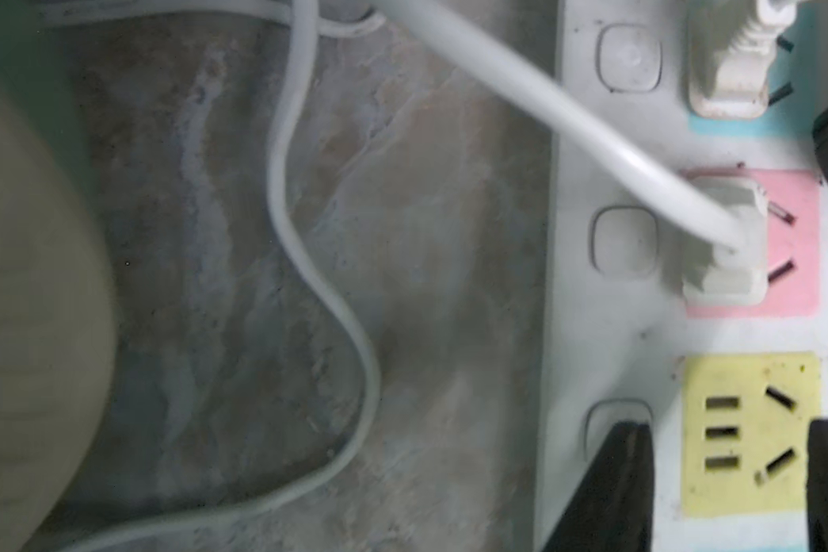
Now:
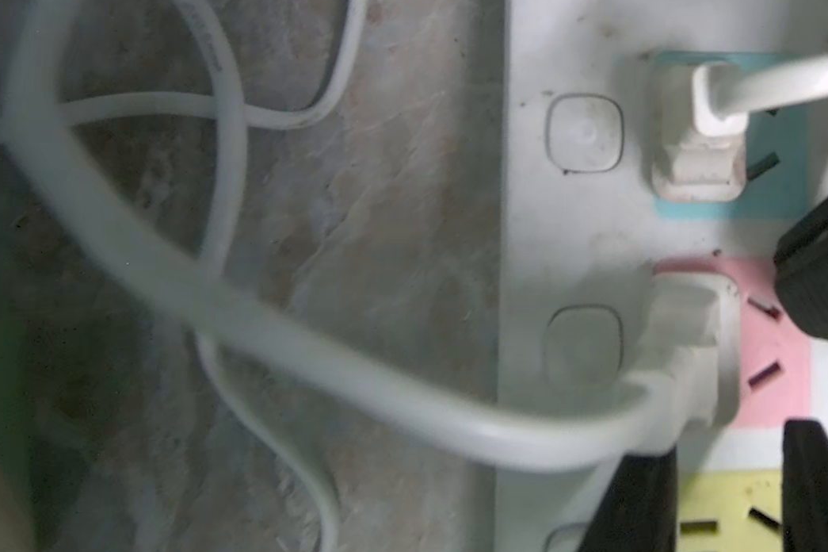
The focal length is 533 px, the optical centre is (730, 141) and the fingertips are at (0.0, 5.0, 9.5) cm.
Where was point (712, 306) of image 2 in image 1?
[743, 203]
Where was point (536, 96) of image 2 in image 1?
[588, 23]
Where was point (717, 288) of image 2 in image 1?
[751, 186]
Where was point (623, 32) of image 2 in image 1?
out of view
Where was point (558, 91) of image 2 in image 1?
[608, 21]
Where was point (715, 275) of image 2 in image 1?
[745, 178]
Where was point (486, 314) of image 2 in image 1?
[517, 214]
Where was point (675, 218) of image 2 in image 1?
[706, 134]
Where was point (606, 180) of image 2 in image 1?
[647, 98]
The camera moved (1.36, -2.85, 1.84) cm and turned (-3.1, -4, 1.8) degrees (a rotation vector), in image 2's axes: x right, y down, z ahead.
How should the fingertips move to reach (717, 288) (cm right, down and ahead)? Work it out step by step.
In image 1: (751, 186)
Lens distortion: small
Without the rotation = (751, 186) rotated by (3.1, 4, -1.8) degrees = (789, 156)
Parallax in y = 156 - 288 = -132 px
Pixels from centre = 156 - 141 = 15 px
Depth = (focal length × move down - pixels from centre × move ahead) / parallax = (533 × (-2.85) - 15 × 1.84) / (-132) = (-1519.05 - 27.6) / (-132) = -1546.65 / (-132) = 11.7 cm
Right of the camera ≈ -0.3 cm
Down from the camera ≈ 3.0 cm
From the fingertips = (right, down, depth) - fingertips = (-0.3, 3.0, 11.7) - (0.0, 5.0, 9.5) = (-0.3, -2.0, 2.2) cm
Between the fingers? no
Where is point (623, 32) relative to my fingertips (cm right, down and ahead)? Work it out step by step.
In image 1: out of view, so can't triangulate
Estimated depth ≈ 12.1 cm
Right of the camera ≈ -2.4 cm
Down from the camera ≈ -2.3 cm
From the fingertips = (right, down, depth) - fingertips = (-2.4, -2.3, 12.1) - (0.0, 5.0, 9.5) = (-2.4, -7.3, 2.6) cm
Between the fingers? no
